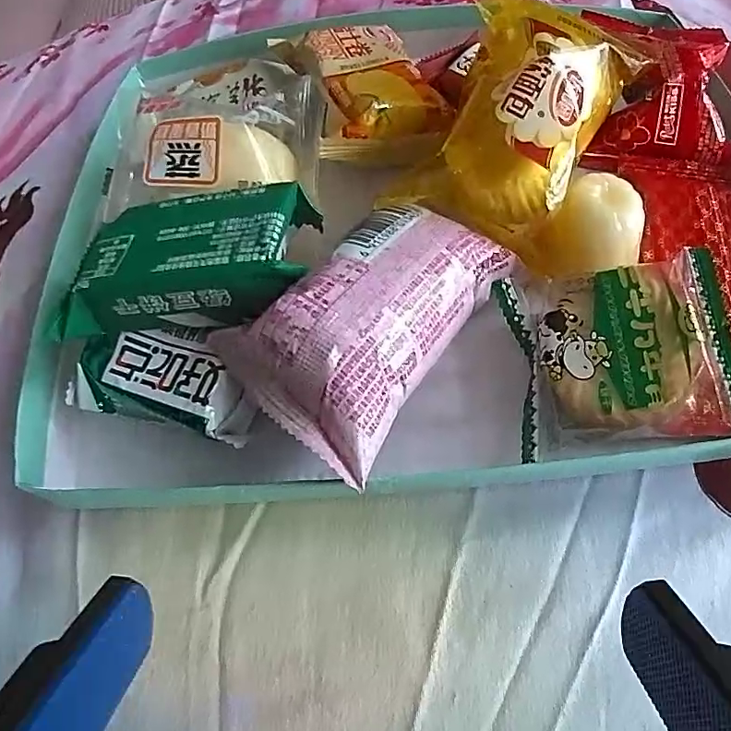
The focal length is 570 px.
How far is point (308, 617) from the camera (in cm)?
16.5
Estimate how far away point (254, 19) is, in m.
0.29
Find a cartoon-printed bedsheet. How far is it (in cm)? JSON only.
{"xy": [373, 642], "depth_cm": 16.0}
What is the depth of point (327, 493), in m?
0.16
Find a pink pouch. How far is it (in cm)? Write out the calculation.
Position in the image: (382, 329)
Edge pixels: (301, 281), (430, 369)
Size in pixels = sqrt((430 - 301)**2 + (369 - 281)**2) = 156 px
Real size ~ 4.4 cm
Depth = focal length * real size / size in pixels = 570 * 4.4 / 156 = 16.1 cm
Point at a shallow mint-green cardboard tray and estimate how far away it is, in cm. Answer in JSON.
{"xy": [557, 469], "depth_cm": 15.0}
